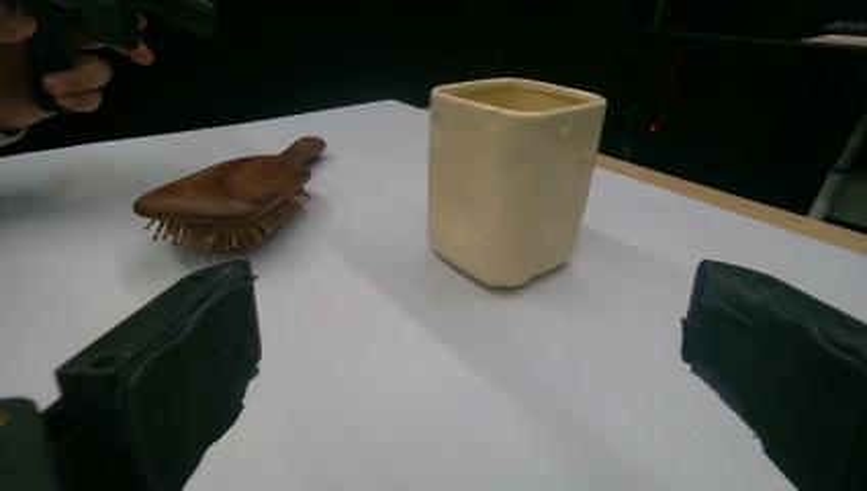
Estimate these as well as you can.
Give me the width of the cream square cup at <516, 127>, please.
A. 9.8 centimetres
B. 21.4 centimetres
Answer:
A
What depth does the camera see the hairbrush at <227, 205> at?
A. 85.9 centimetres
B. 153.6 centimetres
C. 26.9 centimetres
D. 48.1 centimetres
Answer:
C
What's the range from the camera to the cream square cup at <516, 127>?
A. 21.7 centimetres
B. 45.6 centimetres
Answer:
A
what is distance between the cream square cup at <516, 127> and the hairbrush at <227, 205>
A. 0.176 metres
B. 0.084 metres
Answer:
A
